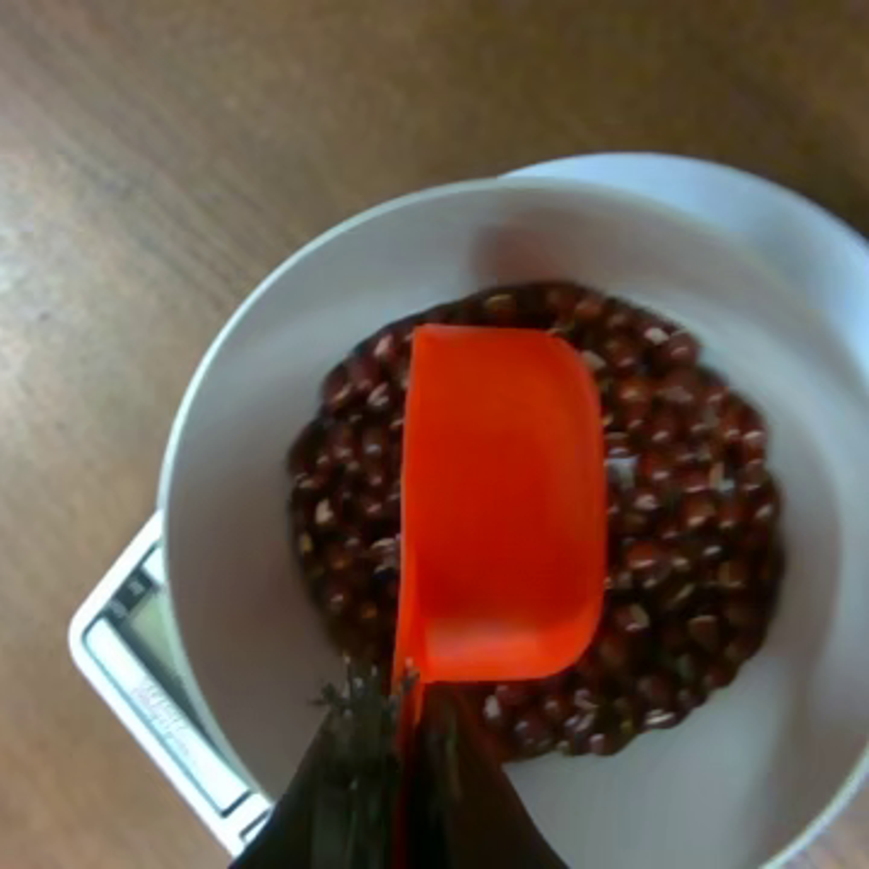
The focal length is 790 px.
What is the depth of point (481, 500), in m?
0.11
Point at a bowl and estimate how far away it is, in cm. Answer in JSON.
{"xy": [718, 792], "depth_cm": 13.2}
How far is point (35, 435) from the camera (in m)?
0.25
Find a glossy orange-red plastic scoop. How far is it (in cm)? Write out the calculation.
Position in the image: (503, 556)
Edge pixels: (497, 680), (510, 330)
Size in pixels = sqrt((510 - 497)^2 + (680 - 330)^2) = 350 px
True size ≈ 5.1 cm
Depth = focal length * true size / size in pixels = 790 * 5.1 / 350 = 11.5 cm
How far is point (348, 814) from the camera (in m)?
0.06
